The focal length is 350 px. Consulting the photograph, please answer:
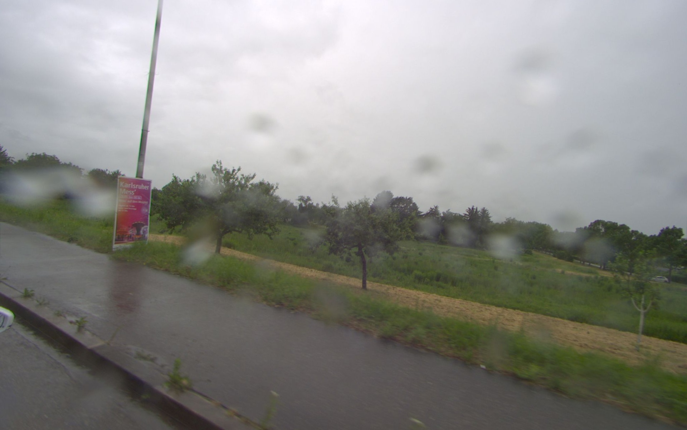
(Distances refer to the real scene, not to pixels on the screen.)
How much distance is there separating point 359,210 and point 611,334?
15338mm

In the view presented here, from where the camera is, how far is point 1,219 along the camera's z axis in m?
11.1

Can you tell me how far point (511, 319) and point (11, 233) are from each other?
19272mm

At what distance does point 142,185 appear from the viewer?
801 centimetres

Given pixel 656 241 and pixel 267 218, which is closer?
pixel 267 218

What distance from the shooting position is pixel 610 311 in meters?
26.2

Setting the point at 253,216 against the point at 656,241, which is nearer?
the point at 253,216

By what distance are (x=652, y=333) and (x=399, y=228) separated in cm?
1674

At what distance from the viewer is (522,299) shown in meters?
27.6

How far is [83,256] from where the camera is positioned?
7169mm

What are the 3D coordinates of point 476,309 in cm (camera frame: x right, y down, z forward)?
(728, 455, 1963)

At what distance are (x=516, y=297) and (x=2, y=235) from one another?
29.1 metres

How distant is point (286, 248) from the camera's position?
41949mm

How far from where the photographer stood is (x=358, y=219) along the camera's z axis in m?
17.3

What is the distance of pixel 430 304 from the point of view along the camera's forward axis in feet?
58.9

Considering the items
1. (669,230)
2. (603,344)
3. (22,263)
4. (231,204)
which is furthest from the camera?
(669,230)

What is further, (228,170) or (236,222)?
(228,170)

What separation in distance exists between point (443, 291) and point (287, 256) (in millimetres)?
16542

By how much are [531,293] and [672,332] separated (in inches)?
436

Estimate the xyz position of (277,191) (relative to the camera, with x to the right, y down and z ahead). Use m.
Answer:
(-4.66, -2.21, 24.32)

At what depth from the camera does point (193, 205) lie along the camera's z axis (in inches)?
887

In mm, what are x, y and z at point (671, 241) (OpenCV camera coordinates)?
(70298, 3482, 76004)

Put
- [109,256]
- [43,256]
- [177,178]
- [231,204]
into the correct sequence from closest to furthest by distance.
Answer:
[43,256] < [109,256] < [231,204] < [177,178]
